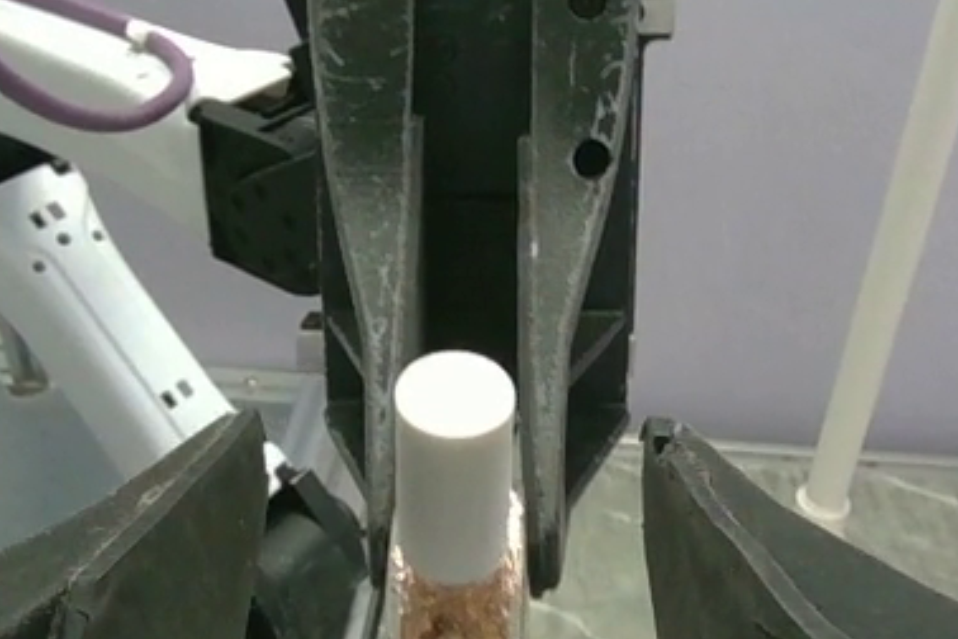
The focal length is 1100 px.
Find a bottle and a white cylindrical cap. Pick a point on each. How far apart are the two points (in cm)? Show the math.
Bottle: pixel (457, 569), depth ~ 15.4 cm
White cylindrical cap: pixel (449, 389), depth ~ 14.0 cm
Difference in the image plane ~ 2.6 cm
Depth difference = 15.4 - 14.0 = 1.4 cm
Distance = sqrt(difference in the image plane**2 + depth difference**2) = sqrt(2.6**2 + 1.4**2) = 3.0 cm
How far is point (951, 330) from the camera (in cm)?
79.5
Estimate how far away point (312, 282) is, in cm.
37.2
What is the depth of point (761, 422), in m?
0.852
